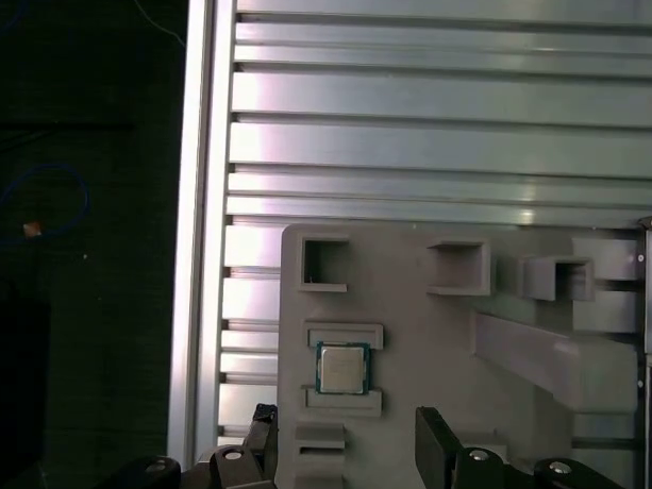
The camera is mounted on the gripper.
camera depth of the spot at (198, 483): 9.6 centimeters
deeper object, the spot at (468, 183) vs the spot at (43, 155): the spot at (43, 155)
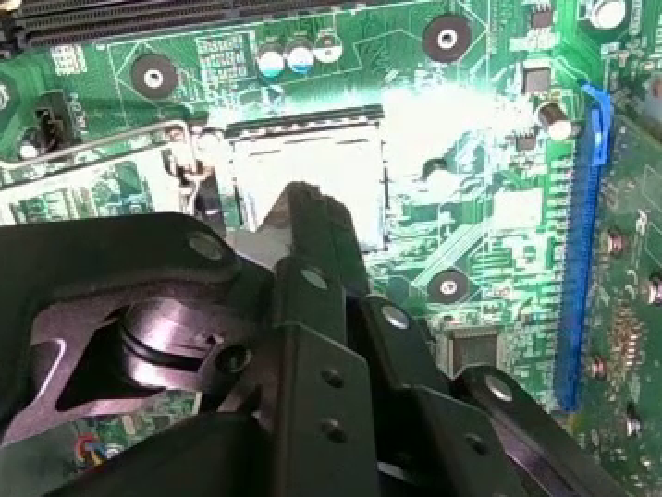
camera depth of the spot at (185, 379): 11.2 centimeters
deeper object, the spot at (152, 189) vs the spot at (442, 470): the spot at (152, 189)
